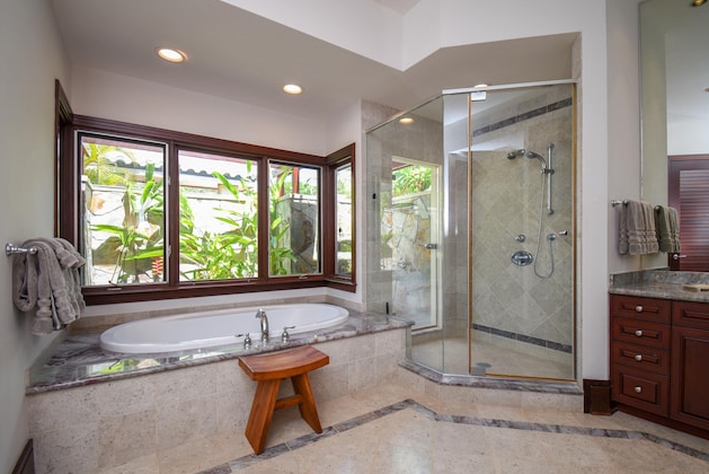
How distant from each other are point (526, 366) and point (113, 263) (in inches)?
138

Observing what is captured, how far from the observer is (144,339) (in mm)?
2449

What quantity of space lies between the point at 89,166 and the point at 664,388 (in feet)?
14.0

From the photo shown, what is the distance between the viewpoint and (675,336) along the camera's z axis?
6.20 feet

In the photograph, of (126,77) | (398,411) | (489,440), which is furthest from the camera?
(126,77)

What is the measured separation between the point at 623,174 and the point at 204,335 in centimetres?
341

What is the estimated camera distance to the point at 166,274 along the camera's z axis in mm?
2867

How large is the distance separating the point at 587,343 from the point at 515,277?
998mm

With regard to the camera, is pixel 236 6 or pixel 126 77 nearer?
pixel 236 6

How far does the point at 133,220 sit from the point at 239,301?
1149 mm

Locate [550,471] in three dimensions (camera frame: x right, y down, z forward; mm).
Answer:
(976, 1164, 1613)

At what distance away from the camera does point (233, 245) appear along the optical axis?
3.25 metres

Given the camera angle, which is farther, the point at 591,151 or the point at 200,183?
the point at 200,183

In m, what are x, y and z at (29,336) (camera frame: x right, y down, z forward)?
(-1.63, 0.50, 1.65)

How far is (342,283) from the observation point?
11.0 ft

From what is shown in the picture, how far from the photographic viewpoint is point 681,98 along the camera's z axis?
88.0 inches

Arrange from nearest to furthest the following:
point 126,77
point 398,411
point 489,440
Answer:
point 489,440 → point 398,411 → point 126,77

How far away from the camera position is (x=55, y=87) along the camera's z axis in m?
2.05

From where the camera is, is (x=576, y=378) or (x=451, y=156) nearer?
(x=576, y=378)

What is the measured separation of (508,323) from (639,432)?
1.28m

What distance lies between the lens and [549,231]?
9.19 ft

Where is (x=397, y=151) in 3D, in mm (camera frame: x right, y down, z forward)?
(424, -841, 3214)

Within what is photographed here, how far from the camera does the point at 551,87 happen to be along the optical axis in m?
2.33
